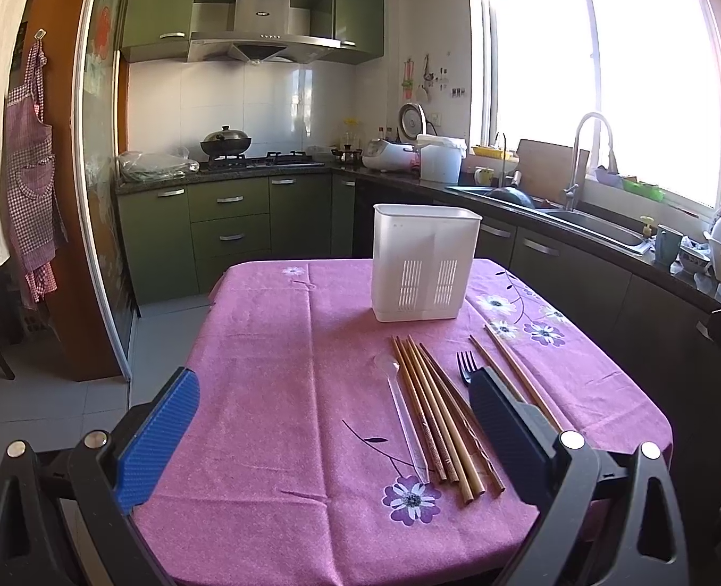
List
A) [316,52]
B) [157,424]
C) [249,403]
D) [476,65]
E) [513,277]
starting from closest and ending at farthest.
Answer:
[157,424] → [249,403] → [513,277] → [476,65] → [316,52]

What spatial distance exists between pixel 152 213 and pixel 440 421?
1.730m

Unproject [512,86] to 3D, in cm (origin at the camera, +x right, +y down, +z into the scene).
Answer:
(87.2, -111.7, 140.5)

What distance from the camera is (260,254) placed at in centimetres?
189.3

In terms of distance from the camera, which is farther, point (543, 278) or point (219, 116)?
point (219, 116)

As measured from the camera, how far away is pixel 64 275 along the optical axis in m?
0.886

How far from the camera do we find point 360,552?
0.589ft

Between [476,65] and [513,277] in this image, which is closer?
[513,277]

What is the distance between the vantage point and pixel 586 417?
0.293 metres

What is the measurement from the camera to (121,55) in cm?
113.1

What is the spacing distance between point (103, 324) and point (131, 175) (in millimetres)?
877

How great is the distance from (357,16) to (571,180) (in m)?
1.767

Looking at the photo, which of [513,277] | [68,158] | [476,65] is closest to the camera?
[513,277]

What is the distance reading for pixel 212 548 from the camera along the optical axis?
163 mm

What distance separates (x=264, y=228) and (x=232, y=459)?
1737 millimetres

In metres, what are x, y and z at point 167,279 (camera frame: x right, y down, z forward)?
(-1.105, -0.067, 1.646)

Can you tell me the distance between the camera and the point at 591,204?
1120mm

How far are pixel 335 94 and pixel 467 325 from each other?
93.74 inches

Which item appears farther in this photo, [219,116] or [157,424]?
[219,116]

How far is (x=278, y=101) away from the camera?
6.633 feet

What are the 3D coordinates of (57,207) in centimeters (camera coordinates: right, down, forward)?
(-110.1, -30.5, 77.6)

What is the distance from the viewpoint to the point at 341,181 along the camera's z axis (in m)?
1.825

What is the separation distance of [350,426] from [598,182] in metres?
1.416
